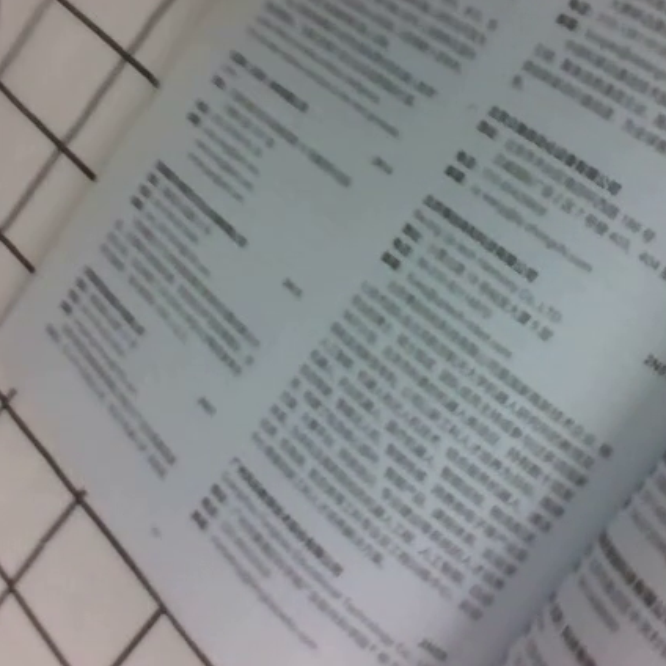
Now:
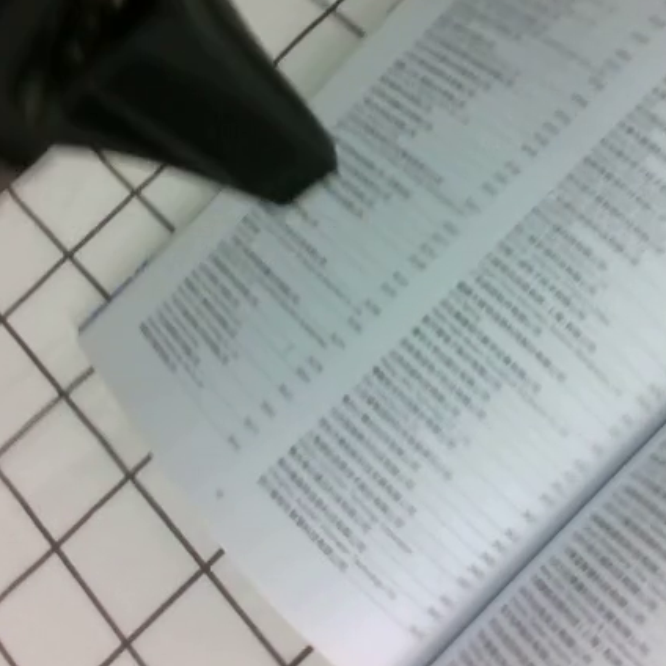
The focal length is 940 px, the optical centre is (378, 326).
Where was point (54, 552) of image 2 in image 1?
[9, 592]
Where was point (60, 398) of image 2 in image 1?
[1, 405]
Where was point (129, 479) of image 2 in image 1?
[78, 503]
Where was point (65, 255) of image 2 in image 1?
out of view
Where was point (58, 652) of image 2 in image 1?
out of view
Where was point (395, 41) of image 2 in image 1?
out of view
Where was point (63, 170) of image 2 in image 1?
out of view
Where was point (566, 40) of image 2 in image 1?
out of view
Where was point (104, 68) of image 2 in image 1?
out of view
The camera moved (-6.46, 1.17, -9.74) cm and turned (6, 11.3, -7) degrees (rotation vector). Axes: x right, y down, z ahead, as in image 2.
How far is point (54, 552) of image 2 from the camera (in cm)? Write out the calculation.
Same point in image 1: (9, 592)
Lens distortion: small
Without the rotation = (9, 592) rotated by (-6, -11.3, 7) degrees = (-287, 672)
Parallax in x = -287 − 54 = -341 px
Pixels from centre = -287 − 378 = -665 px
Depth = (focal length × move right − pixels from centre × move ahead) / parallax = (940 × (-6.46) − (-665) × (-9.74)) / (-341) = (-6072.4 − 6477.1) / (-341) = -12549.5 / (-341) = 36.8 cm
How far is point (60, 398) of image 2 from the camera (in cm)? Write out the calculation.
Same point in image 1: (1, 405)
Lens distortion: small
Without the rotation = (1, 405) rotated by (-6, -11.3, 7) degrees = (-257, 455)
Parallax in x = -257 − 60 = -317 px
Pixels from centre = -257 − 378 = -635 px
Depth = (focal length × move right − pixels from centre × move ahead) / parallax = (940 × (-6.46) − (-635) × (-9.74)) / (-317) = (-6072.4 − 6184.9) / (-317) = -12257.3 / (-317) = 38.7 cm
